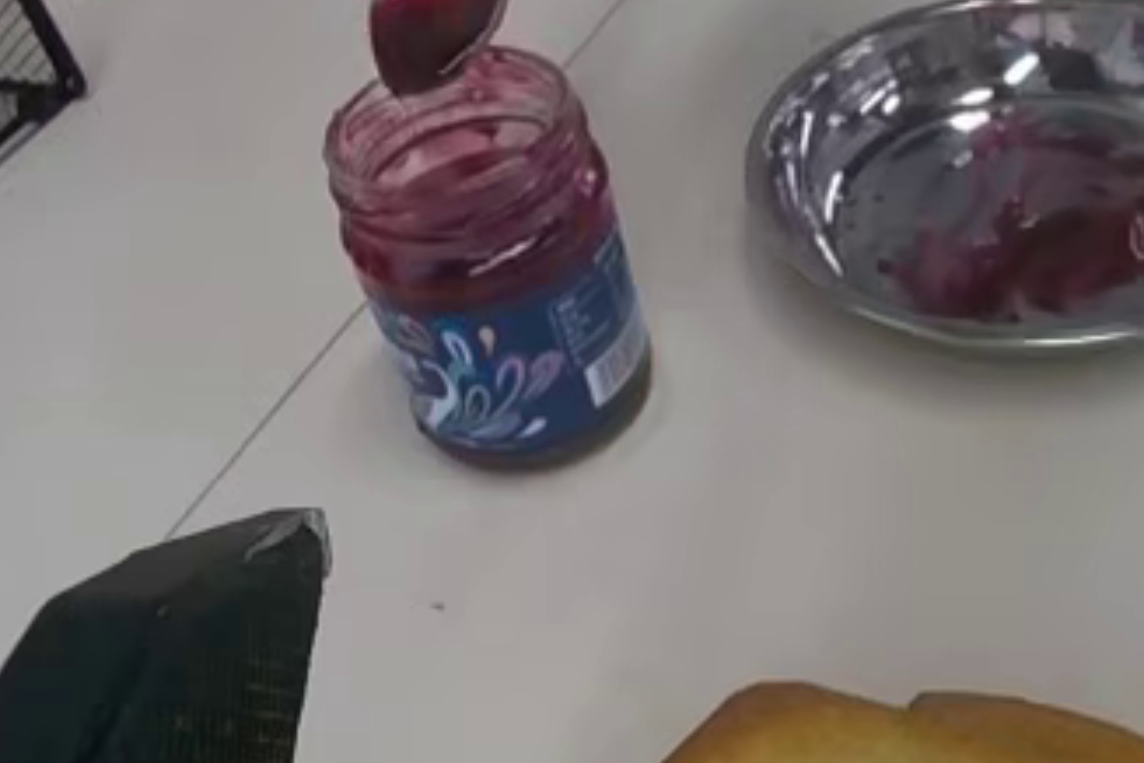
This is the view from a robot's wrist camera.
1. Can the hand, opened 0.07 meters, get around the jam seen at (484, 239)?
Yes
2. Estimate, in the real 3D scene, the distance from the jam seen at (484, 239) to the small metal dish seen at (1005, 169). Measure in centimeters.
Roughly 15.2 centimeters
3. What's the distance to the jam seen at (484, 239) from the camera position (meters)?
Roughly 0.273 meters
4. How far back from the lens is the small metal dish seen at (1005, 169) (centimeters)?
Roughly 35.8 centimeters
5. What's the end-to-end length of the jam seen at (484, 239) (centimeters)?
Roughly 8.4 centimeters
